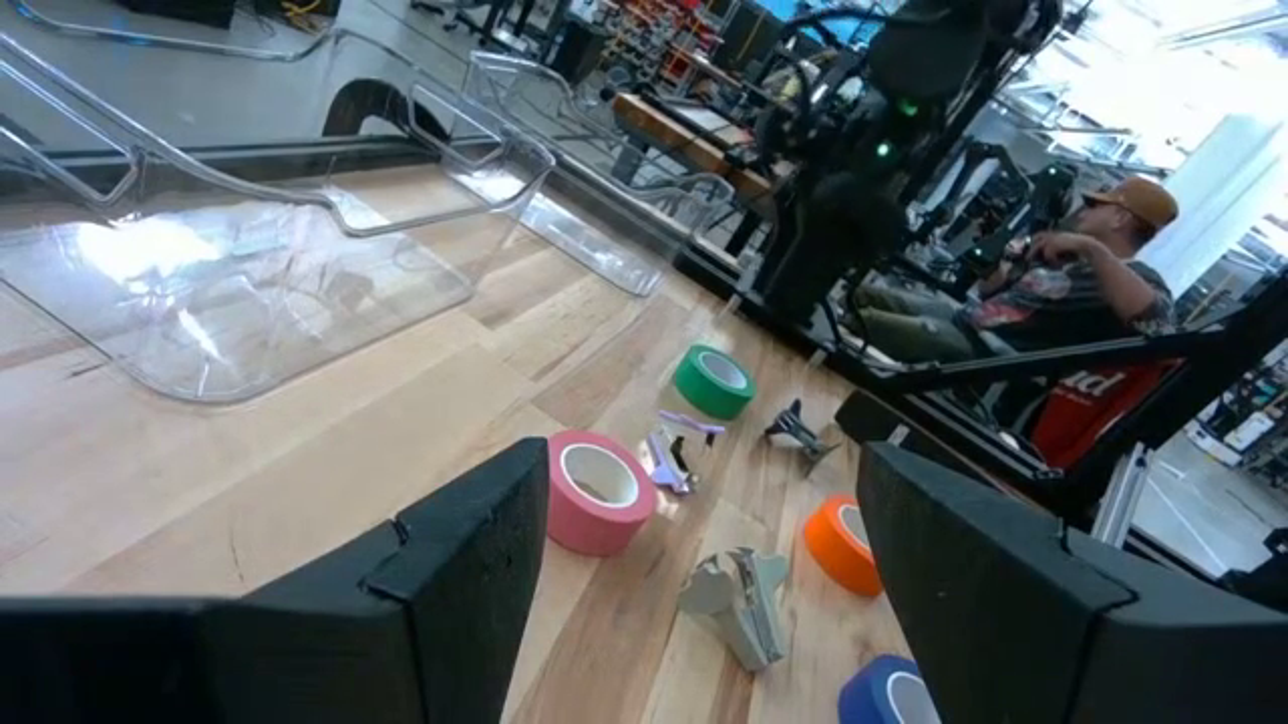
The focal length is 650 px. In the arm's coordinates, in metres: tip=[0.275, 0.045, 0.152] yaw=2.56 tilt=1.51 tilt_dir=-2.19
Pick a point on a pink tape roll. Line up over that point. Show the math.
Pink tape roll: at (600, 489)
Spot straight below the gripper: below the picture
Gap right in the picture ~ 0.032 m
Gap up in the picture ~ 0.181 m
Picture right, in the arm's axes = (cos(yaw), sin(yaw)) = (cos(2.56), sin(2.56)) = (-0.836, 0.549)
Picture up, in the arm's axes = (-sin(yaw), cos(yaw)) = (-0.549, -0.836)
Move = gap right * picture right + gap up * picture up = 0.032 * (-0.836, 0.549) + 0.181 * (-0.549, -0.836) = (-0.126, -0.134) m
Target = tip + move = (0.275, 0.045) + (-0.126, -0.134) = (0.149, -0.089) m
Distance to move = sqrt((-0.126)**2 + (-0.134)**2) = 0.184 m
Lined up before moving (within 0.02 m)? 0.184 >= 0.02, so no
